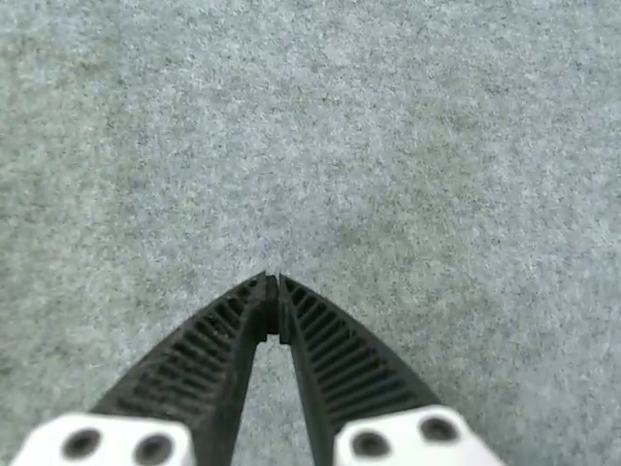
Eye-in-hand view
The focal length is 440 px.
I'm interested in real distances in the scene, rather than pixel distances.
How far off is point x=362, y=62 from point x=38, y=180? approximately 6.1 inches
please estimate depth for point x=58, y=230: approximately 7.0 inches
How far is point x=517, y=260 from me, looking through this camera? approximately 7.9 inches
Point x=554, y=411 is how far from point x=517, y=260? approximately 2.6 inches
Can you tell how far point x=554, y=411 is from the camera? approximately 7.4 inches
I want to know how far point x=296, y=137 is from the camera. approximately 8.0 inches
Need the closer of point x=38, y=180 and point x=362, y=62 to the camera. point x=38, y=180
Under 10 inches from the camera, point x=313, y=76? yes
